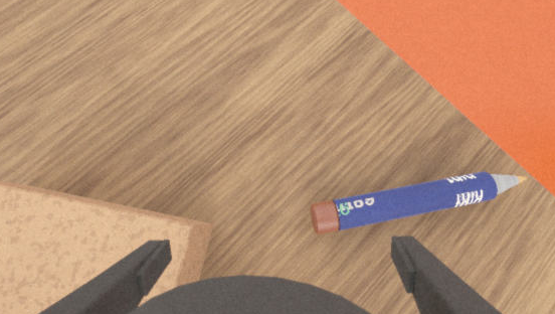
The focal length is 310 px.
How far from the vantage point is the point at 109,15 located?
20.2 centimetres

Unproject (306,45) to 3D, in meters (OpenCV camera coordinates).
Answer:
(0.020, -0.073, 0.198)

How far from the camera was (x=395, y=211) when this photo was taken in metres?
0.162

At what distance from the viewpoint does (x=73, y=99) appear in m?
0.191

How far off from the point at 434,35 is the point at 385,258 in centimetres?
104.8

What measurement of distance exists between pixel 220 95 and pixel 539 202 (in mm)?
204

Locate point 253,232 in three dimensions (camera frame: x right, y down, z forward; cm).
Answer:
(-1.2, 4.2, 17.5)

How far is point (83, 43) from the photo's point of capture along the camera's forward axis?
0.198 meters

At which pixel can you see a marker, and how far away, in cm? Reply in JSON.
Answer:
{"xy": [408, 200], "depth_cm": 16.2}

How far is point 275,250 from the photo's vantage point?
173 mm

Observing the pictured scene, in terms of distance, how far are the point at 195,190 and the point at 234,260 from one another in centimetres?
4.4

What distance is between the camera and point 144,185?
18.0 cm

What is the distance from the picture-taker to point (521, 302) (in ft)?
0.547

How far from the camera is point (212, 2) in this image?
205 millimetres
